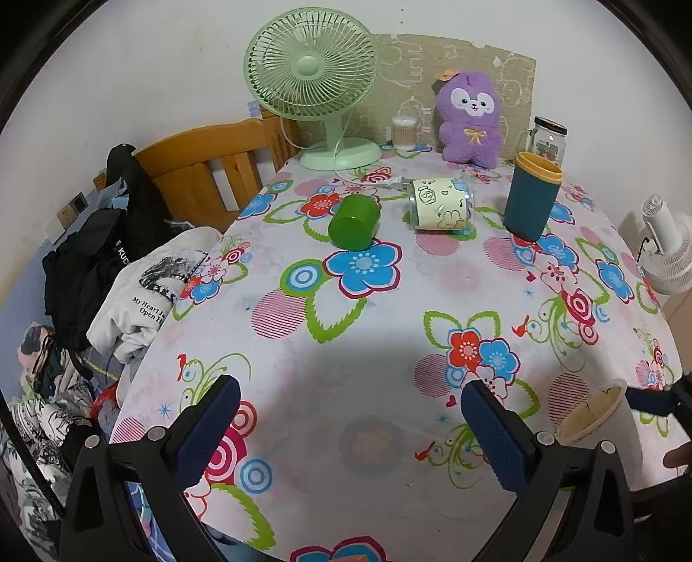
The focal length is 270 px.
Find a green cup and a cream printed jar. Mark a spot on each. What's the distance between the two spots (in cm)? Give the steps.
Green cup: pixel (355, 221), depth ≈ 27.0 cm
Cream printed jar: pixel (439, 204), depth ≈ 26.8 cm
Difference across the image ≈ 9.7 cm
Depth difference = 27.0 − 26.8 = 0.2 cm
Total distance = √(difference across the image² + depth difference²) = √(9.7² + 0.2²) = 9.7 cm
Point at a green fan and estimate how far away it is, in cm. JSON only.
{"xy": [314, 78], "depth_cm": 29.5}
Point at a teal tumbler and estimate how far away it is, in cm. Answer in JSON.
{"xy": [534, 197], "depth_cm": 24.5}
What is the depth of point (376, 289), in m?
0.263
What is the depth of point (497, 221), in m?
0.322
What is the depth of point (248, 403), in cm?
19.7
